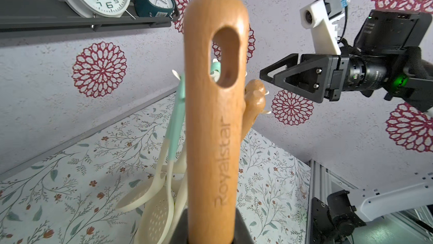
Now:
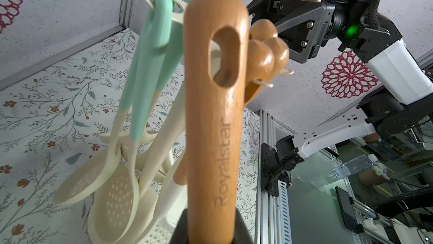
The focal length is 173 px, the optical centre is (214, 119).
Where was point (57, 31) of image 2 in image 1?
[142, 90]
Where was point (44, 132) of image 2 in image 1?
[119, 160]
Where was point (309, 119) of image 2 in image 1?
[378, 176]
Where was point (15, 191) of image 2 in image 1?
[95, 201]
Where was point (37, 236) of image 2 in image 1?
[100, 240]
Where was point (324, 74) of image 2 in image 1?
[389, 122]
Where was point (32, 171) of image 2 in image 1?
[107, 188]
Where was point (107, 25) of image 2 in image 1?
[173, 85]
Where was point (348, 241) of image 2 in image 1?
out of view
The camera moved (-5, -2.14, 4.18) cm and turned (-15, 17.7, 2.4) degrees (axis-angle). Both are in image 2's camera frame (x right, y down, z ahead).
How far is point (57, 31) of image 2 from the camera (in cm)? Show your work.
In image 1: (142, 90)
Lens distortion: small, but non-square pixels can throw off triangulation
Depth by eye ≈ 47.4 cm
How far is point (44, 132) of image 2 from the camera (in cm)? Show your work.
In image 1: (119, 160)
Lens distortion: small
With the camera's turn undone = (119, 160) rotated by (15, -17.7, -2.4) degrees = (39, 124)
Shift in y = 124 - 132 = -8 px, too small to triangulate
Depth by eye ≈ 37.3 cm
